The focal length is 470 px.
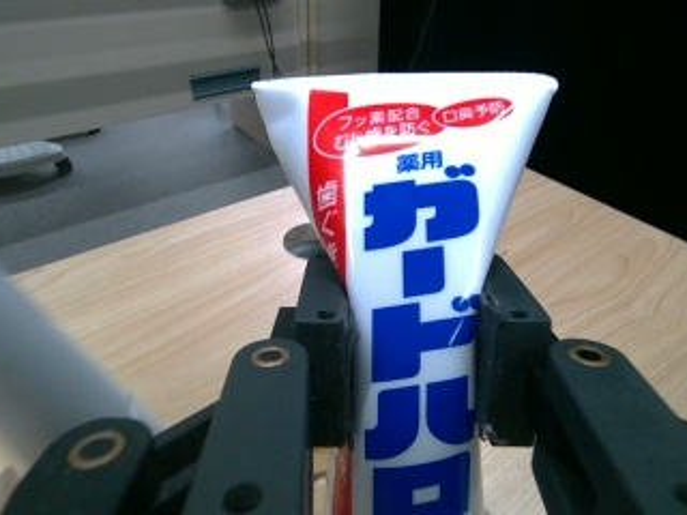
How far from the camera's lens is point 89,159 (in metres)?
1.639

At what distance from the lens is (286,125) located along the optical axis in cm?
8.5

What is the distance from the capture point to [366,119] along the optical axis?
0.263 ft

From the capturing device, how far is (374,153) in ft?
0.264

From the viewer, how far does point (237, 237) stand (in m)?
0.367

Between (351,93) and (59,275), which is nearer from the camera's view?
(351,93)

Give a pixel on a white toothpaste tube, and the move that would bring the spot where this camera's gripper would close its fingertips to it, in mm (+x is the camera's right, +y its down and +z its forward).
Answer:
[424,280], offset (3, -4, -30)

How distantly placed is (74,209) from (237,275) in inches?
51.47

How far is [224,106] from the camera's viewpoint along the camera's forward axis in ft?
6.785

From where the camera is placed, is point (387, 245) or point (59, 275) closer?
point (387, 245)

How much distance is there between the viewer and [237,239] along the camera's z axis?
1.198 ft

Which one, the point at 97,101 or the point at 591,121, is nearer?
the point at 591,121

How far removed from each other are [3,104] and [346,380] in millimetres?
1245

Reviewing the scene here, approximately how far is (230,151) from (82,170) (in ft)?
1.630

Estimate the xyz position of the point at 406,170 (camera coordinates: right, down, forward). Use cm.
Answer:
(1.1, -1.5, 8.1)

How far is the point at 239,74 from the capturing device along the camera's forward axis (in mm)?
1309

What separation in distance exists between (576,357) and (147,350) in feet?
0.847

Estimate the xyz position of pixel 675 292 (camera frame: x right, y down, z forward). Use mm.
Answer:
(237, 25, 326)
